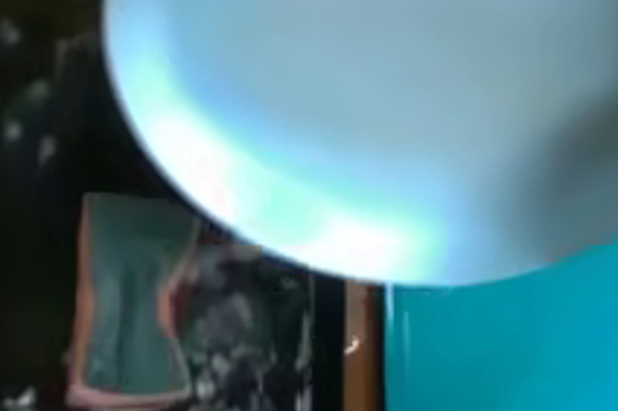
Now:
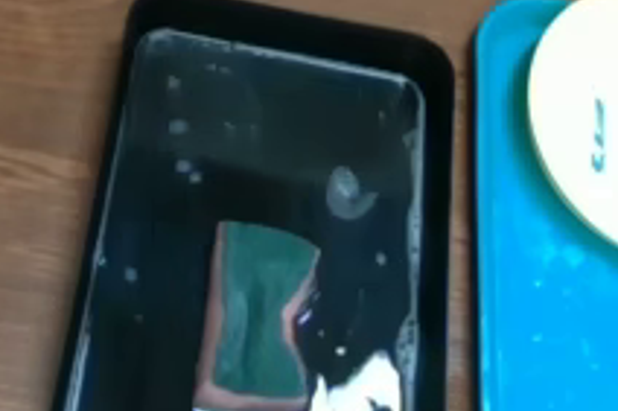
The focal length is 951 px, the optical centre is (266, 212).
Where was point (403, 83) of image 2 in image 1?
hidden
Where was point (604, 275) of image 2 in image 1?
hidden
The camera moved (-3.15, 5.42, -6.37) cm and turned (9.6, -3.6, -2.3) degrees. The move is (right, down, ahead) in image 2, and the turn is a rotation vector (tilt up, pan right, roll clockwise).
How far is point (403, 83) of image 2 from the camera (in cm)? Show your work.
Match in image 1: hidden, so can't triangulate
Estimated depth: about 56.1 cm
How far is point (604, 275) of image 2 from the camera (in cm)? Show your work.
Match in image 1: hidden, so can't triangulate
Estimated depth: about 54.3 cm
